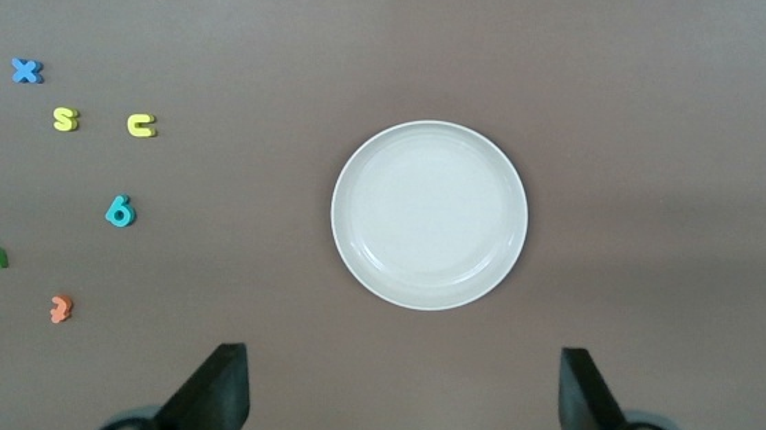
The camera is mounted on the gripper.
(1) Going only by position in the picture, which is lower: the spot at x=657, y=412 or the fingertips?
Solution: the spot at x=657, y=412
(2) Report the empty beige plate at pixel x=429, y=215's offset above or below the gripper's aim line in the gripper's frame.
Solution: down by 3.7 centimeters
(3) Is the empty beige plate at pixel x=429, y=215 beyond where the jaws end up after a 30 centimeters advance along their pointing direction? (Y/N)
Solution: Y
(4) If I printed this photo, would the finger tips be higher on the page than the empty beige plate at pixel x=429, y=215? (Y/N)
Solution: N
